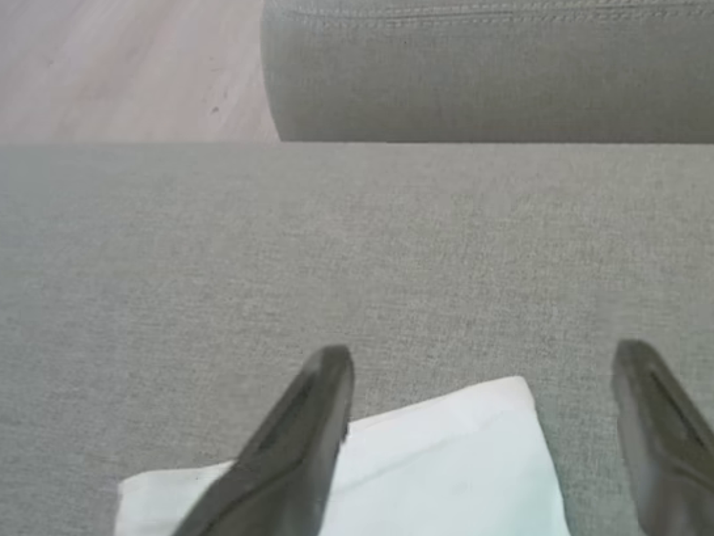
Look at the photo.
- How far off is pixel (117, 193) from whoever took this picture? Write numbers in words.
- Three hundred fifty-two millimetres
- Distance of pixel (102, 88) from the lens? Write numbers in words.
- One thousand one hundred eighty-one millimetres
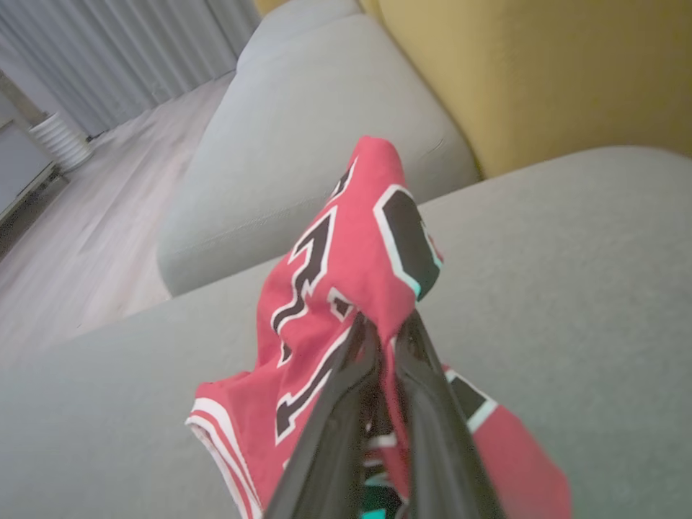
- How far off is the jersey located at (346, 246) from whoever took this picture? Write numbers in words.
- One hundred one millimetres
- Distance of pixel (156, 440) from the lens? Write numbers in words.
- Two hundred seventy-five millimetres
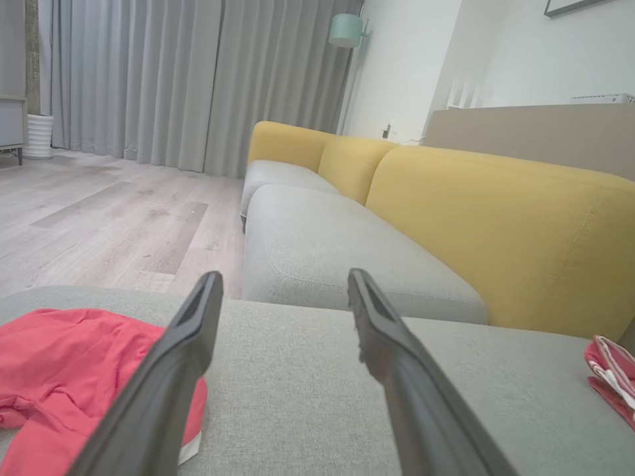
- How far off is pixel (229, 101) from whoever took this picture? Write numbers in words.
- Three thousand five hundred forty millimetres
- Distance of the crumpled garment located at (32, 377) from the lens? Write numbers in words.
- Two hundred twenty-one millimetres
